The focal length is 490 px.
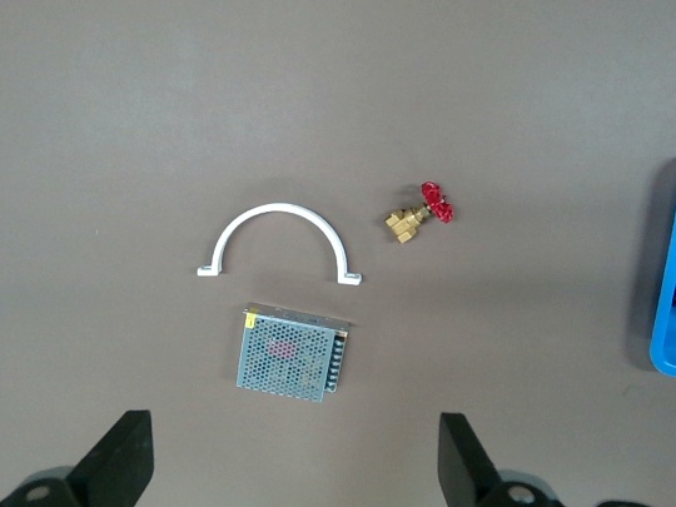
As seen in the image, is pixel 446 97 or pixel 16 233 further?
pixel 16 233

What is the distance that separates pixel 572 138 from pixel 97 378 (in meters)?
0.675

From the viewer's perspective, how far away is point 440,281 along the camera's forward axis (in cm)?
60.3

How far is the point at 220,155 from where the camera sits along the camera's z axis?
1.905 ft

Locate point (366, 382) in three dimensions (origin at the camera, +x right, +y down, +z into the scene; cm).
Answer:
(3.6, 16.8, 63.3)

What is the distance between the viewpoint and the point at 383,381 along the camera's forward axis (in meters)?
0.632

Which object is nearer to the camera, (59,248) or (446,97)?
(446,97)

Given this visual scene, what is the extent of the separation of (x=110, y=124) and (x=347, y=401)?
457 millimetres

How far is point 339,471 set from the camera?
660 mm

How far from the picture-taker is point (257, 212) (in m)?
0.581

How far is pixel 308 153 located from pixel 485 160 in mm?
207

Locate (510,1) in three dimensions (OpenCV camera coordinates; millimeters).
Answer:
(189, -277, 537)

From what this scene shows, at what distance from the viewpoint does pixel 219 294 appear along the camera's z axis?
616 mm

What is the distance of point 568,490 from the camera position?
0.654m

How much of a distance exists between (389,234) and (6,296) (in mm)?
508

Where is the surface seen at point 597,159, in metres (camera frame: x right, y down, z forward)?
(0.301, -0.109, 0.568)

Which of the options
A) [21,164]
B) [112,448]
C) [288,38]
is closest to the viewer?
[112,448]

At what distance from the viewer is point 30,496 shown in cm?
10.1

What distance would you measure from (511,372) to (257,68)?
48.8cm

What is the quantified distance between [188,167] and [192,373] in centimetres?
27.1

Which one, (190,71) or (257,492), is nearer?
(190,71)

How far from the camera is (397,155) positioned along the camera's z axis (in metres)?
0.574

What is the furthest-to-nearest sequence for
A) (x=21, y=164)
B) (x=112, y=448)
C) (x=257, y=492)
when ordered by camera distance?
(x=257, y=492)
(x=21, y=164)
(x=112, y=448)
